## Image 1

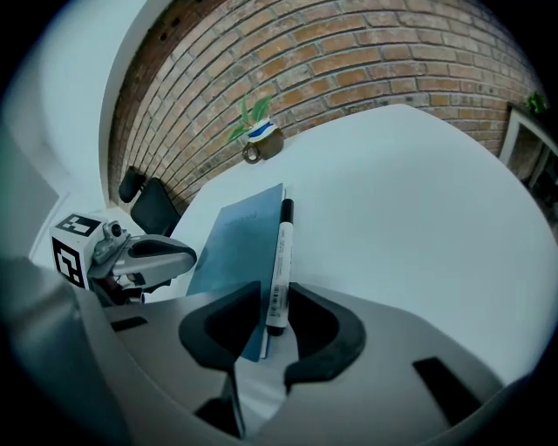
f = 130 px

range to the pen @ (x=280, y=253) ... 5.1 in
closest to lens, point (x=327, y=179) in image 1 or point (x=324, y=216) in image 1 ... Point (x=324, y=216) in image 1
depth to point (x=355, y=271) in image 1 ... 3.8 in
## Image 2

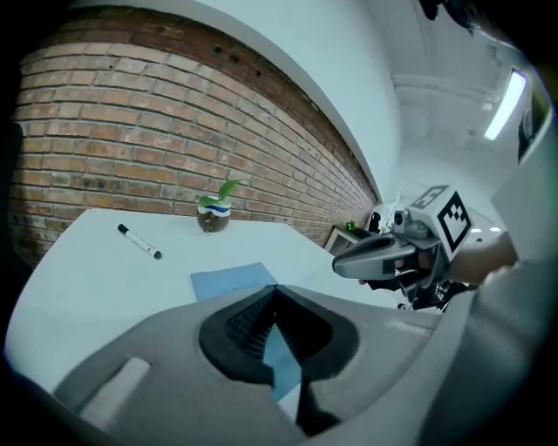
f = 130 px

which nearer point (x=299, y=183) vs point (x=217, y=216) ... Point (x=217, y=216)
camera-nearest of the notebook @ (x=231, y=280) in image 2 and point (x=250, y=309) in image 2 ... Point (x=250, y=309) in image 2
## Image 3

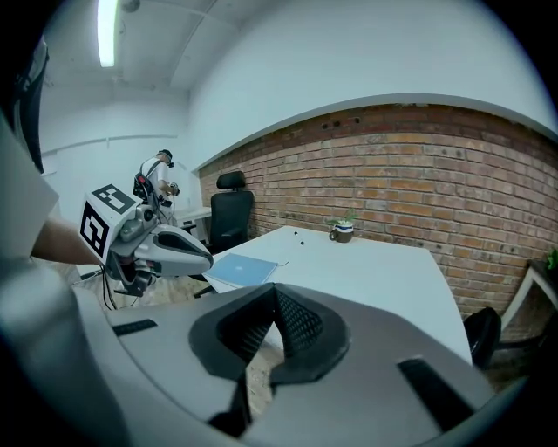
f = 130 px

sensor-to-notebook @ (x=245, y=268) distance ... 16.6 in
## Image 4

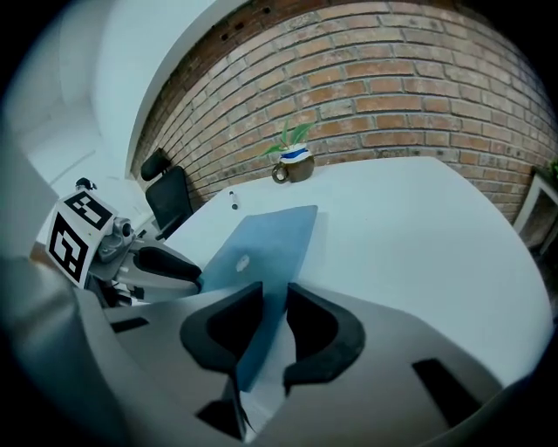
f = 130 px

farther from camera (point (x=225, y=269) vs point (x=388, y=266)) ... Point (x=225, y=269)
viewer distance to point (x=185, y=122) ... 22.2 in
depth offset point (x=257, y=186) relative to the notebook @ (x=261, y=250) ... 11.1 in
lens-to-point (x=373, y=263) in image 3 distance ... 15.4 in
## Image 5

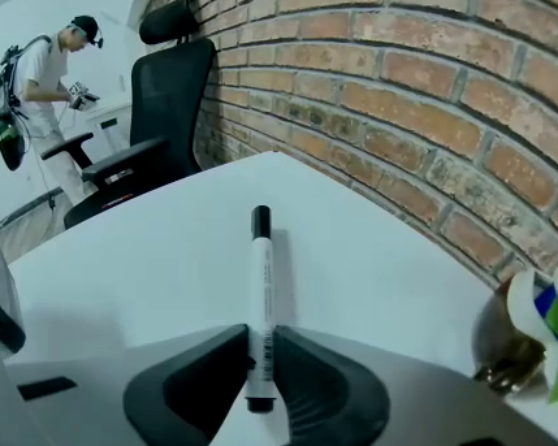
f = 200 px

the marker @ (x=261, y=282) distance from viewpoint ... 4.9 in
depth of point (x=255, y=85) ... 18.6 in
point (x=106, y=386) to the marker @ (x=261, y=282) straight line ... 5.2 in
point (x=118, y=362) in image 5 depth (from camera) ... 3.6 in
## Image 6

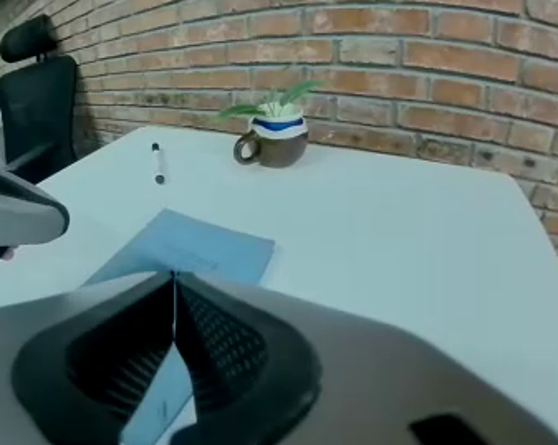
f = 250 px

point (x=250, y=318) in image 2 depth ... 2.9 in
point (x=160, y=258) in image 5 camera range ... 6.2 in
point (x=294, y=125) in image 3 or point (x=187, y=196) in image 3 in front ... Point (x=294, y=125) in image 3
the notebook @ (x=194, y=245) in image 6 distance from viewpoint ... 10.4 in
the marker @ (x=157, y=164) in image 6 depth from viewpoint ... 15.8 in
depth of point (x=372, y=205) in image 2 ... 88.1 in
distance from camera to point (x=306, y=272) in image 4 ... 5.5 in
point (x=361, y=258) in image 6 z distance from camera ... 11.1 in
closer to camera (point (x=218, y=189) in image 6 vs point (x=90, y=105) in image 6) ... Point (x=218, y=189) in image 6
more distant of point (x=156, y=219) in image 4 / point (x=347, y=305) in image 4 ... Point (x=156, y=219) in image 4
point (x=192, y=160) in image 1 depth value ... 23.9 in
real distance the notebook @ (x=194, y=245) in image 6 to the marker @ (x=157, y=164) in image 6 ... 8.7 in
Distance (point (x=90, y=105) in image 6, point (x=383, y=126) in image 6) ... 40.4 in
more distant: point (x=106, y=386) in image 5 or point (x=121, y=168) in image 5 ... Point (x=121, y=168) in image 5
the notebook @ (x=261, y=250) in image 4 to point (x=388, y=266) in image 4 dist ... 5.6 in
